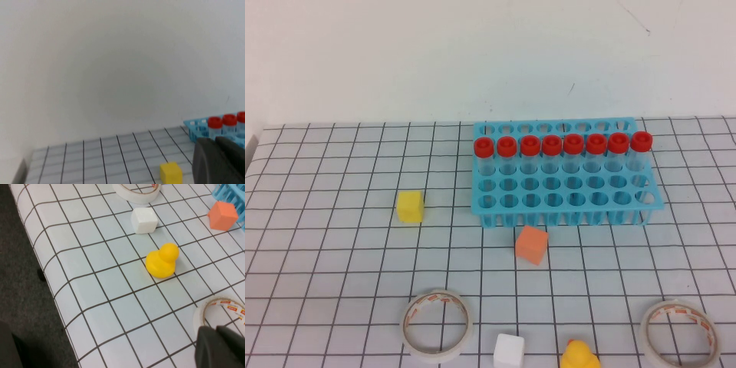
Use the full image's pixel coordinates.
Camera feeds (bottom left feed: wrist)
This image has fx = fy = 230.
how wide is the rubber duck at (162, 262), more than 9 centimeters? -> no
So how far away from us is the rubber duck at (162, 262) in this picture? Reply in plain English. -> Somewhere near 35 centimeters.
